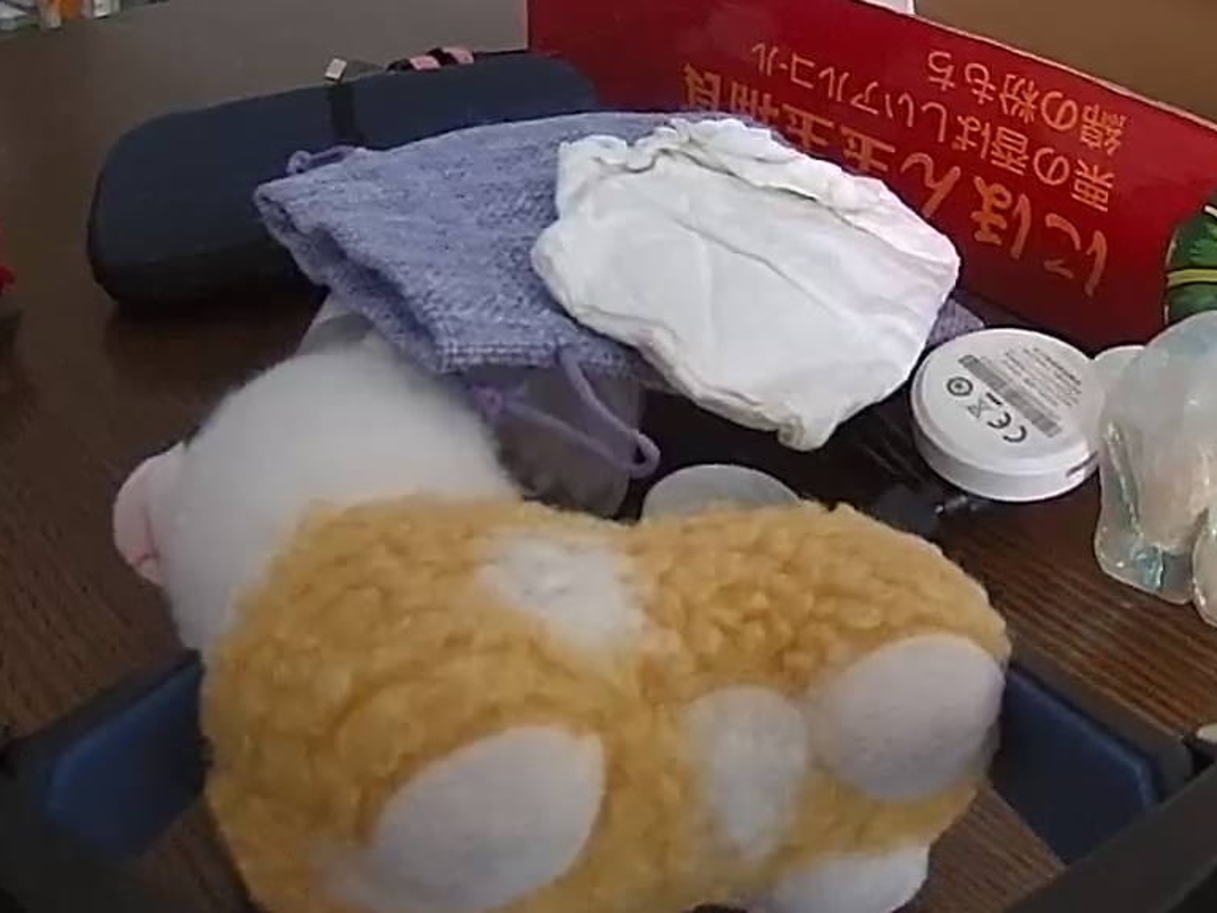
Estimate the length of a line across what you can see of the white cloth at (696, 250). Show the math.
Actual size ≈ 7.5 cm
Edge pixels: (558, 187), (919, 353)
Size in pixels = √((919 - 558)² + (353 - 187)²) = 397 px
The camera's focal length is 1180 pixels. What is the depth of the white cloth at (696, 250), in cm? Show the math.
Distance from the camera = focal length × actual size / size in pixels = 1180 × 7.5 / 397 = 22.3 cm
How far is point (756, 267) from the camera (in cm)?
21.0
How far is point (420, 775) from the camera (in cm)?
9.6
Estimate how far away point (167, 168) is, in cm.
29.6
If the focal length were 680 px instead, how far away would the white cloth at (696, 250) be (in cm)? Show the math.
Distance from the camera = focal length × actual size / size in pixels = 680 × 7.5 / 397 = 12.8 cm
